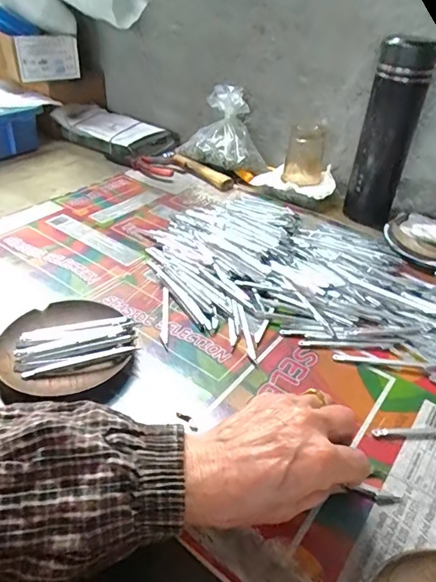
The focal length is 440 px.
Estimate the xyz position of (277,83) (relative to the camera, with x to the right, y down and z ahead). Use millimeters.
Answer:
(90, -314, 671)

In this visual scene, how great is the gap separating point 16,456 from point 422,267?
46.9cm

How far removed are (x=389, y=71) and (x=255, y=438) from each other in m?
0.462

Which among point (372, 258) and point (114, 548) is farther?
point (372, 258)

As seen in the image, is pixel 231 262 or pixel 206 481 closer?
pixel 206 481

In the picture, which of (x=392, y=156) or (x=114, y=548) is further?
(x=392, y=156)

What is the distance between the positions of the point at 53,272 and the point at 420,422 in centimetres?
39.7

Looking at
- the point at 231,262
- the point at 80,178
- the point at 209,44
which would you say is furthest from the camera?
the point at 209,44

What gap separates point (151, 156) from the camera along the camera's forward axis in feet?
2.439

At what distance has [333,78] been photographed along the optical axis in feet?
1.991

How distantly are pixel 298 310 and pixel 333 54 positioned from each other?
372 mm

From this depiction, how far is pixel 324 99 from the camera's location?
0.626 m

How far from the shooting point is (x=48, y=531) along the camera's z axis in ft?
0.726

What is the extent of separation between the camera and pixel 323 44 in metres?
0.606

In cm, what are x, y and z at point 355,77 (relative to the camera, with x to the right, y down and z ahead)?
(18.5, -28.7, 59.5)

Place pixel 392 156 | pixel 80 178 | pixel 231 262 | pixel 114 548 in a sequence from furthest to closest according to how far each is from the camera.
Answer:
pixel 80 178, pixel 392 156, pixel 231 262, pixel 114 548

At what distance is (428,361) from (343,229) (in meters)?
0.234

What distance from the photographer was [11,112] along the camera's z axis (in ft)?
2.245

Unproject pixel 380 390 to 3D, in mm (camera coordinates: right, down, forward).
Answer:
(140, 86, 381)

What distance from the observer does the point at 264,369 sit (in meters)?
0.395

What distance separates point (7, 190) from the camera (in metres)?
0.654

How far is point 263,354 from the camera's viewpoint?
409mm

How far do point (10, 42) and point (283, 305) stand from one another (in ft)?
1.935
